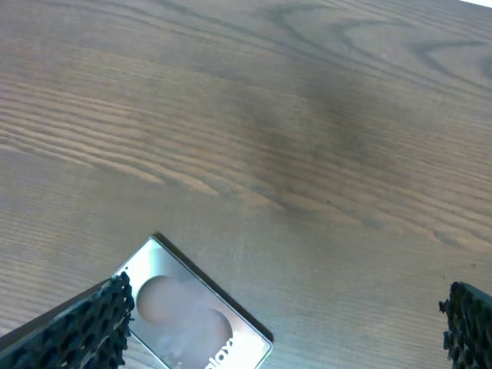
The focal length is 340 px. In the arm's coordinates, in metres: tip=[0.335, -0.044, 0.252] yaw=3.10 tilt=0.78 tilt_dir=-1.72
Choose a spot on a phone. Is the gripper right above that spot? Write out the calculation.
Phone: pixel (197, 331)
Going straight down, the gripper lands at: (268, 295)
Gap right in the image ≈ -0.066 m
Gap up in the image ≈ -0.033 m
Image right, in the arm's axes = (cos(yaw), sin(yaw)) = (cos(3.10), sin(3.10)) = (-0.999, 0.042)
Image up, in the arm's axes = (-sin(yaw), cos(yaw)) = (-0.042, -0.999)
Move = gap right * image right + gap up * image up = -0.066 * (-0.999, 0.042) + (-0.033) * (-0.042, -0.999) = (0.067, 0.030) m
New position = tip + move = (0.335, -0.044) + (0.067, 0.030) = (0.402, -0.014) m
Length of the move = sqrt(0.067^2 + 0.030^2) = 0.073 m
Lined up (within 0.02 m)? 0.073 >= 0.02, so no
